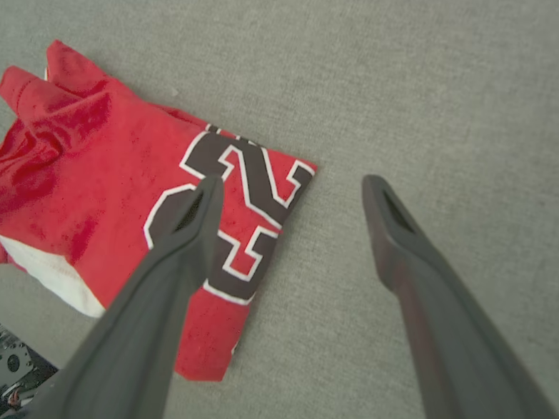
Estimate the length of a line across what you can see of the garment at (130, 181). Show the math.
Real span ≈ 14.7 cm
Edge pixels: (71, 305), (167, 107)
Span in the image = √((167 − 71)² + (305 − 107)²) = 220 px
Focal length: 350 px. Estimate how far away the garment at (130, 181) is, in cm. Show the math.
Depth = focal length × real span / span in the image = 350 × 14.7 / 220 = 23.4 cm
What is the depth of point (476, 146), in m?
0.197
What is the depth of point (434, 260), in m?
0.078
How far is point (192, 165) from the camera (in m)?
0.201
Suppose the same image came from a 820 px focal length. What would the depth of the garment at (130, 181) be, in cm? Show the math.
Depth = focal length × real span / span in the image = 820 × 14.7 / 220 = 54.8 cm
